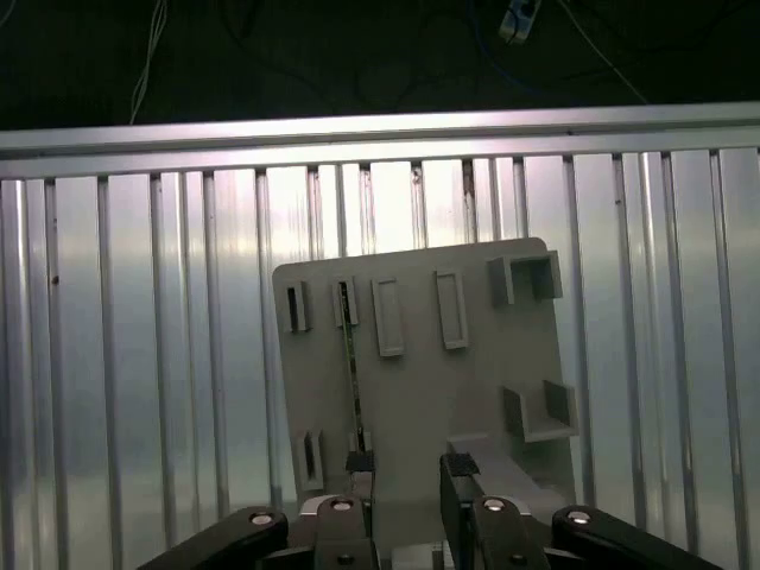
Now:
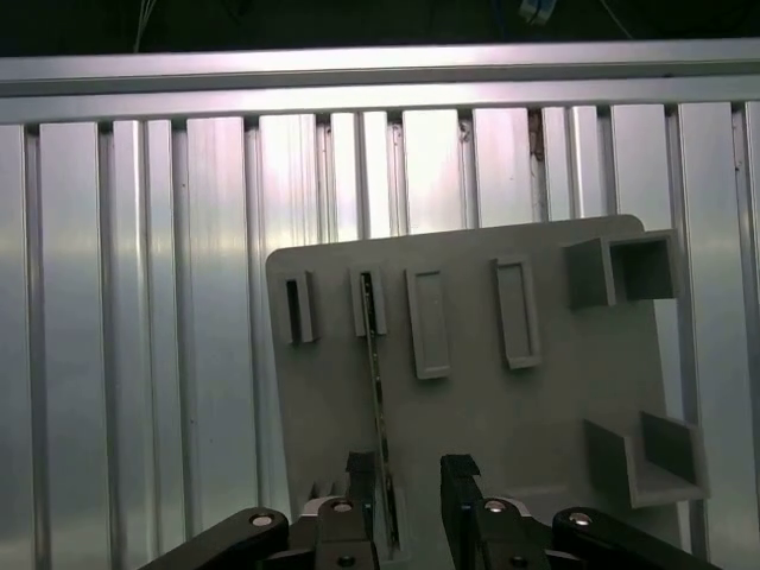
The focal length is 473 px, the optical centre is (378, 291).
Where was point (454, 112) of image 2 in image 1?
[408, 163]
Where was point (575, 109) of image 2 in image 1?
[497, 160]
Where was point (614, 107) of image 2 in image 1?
[525, 158]
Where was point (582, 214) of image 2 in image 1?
[502, 236]
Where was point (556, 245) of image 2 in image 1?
[481, 259]
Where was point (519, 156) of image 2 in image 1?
[456, 194]
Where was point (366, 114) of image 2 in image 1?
[344, 165]
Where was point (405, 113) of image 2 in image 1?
[372, 164]
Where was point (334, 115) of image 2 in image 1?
[320, 166]
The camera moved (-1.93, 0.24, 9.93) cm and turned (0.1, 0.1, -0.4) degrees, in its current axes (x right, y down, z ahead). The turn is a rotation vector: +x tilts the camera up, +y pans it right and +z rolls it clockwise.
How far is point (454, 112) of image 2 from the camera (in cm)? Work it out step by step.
Match in image 1: (408, 163)
Lens distortion: small
Without the rotation = (408, 163) rotated by (-0.1, -0.1, 0.4) degrees = (408, 164)
Shift in y = 164 - 112 = 52 px
Pixels from centre = 164 - 291 = -127 px
Depth = (focal length × move down - pixels from centre × move ahead) / shift = (473 × 0.24 - (-127) × 9.93) / 52 = (113.52 - (-1261.11)) / 52 = 1374.63 / 52 = 26.4 cm
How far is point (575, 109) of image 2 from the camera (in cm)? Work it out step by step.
Match in image 1: (497, 160)
Lens distortion: small
Without the rotation = (497, 160) rotated by (-0.1, -0.1, 0.4) degrees = (497, 162)
Shift in x = 497 - 575 = -78 px
Pixels from centre = 497 - 378 = 119 px
Depth = (focal length × move right - pixels from centre × move ahead) / shift = (473 × (-1.93) - 119 × 9.93) / (-78) = (-912.89 - 1181.67) / (-78) = -2094.56 / (-78) = 26.9 cm
